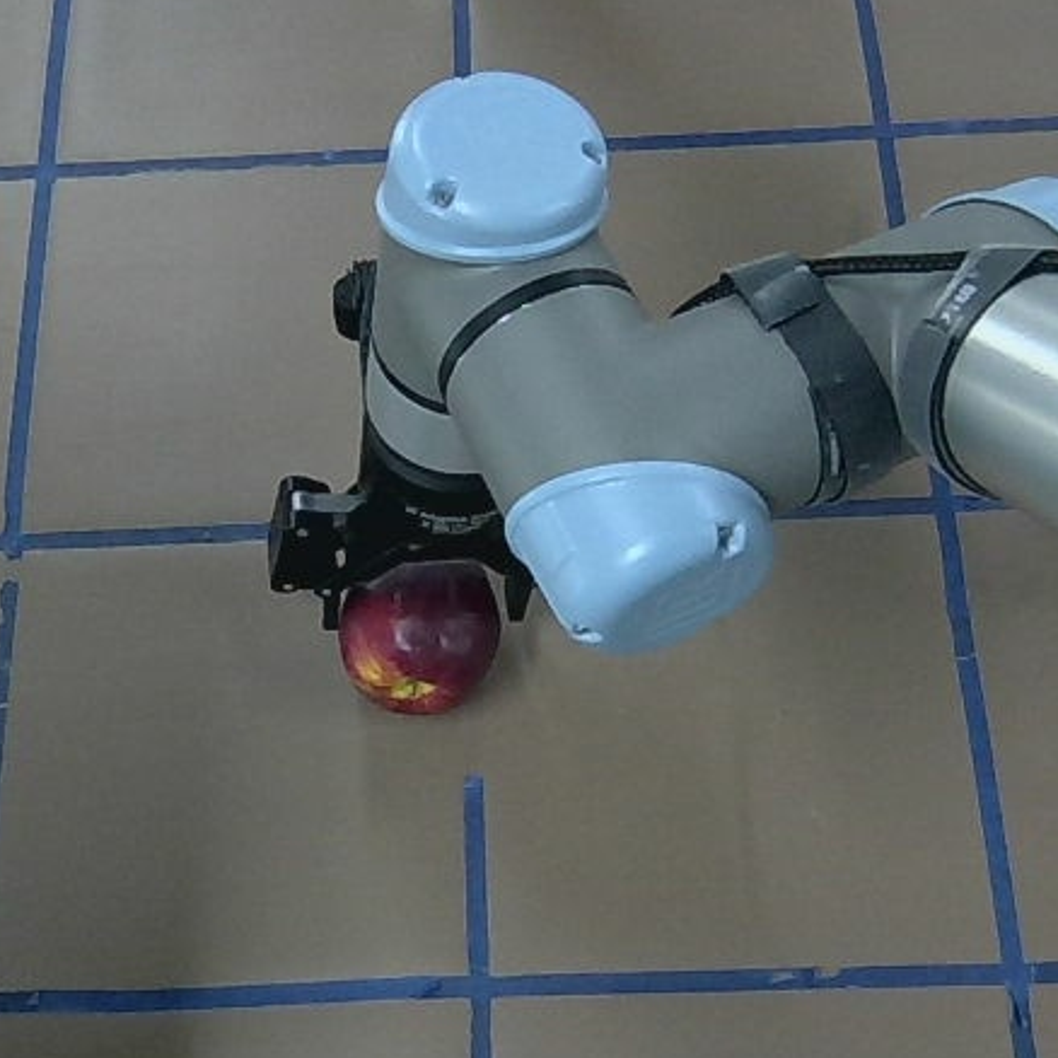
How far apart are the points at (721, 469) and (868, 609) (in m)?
0.363
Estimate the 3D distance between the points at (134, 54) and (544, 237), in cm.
56.3
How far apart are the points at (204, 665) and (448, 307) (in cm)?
34.5
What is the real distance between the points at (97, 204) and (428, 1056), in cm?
52.0
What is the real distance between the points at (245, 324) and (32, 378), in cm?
12.2
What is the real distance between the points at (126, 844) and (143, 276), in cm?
32.6
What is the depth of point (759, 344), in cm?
53.8
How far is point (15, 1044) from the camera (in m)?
0.786
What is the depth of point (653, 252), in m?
0.947
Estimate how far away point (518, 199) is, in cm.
54.6
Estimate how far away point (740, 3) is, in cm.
101.4
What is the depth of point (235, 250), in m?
0.960
